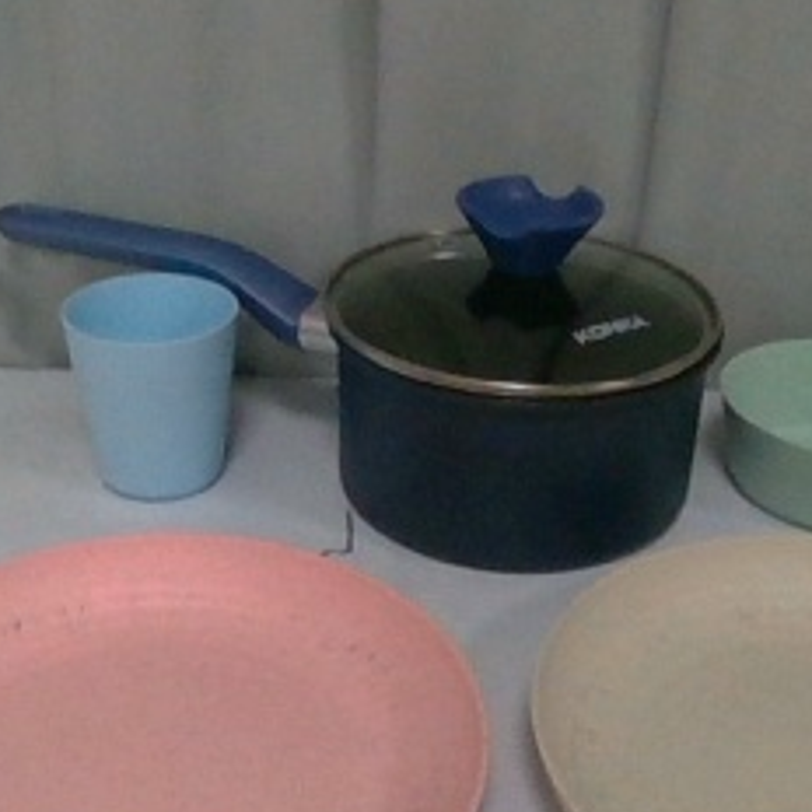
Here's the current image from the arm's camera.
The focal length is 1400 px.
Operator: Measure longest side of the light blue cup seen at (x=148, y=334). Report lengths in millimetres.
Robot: Approx. 102 millimetres.
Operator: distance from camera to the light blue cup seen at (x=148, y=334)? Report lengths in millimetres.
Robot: Approx. 636 millimetres.
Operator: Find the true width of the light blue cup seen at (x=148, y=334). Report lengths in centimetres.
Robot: Approx. 6.4 centimetres.
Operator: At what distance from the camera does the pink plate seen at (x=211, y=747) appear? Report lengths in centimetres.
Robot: Approx. 48.3 centimetres.
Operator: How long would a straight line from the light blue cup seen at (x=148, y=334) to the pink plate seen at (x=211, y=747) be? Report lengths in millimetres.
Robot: Approx. 225 millimetres.
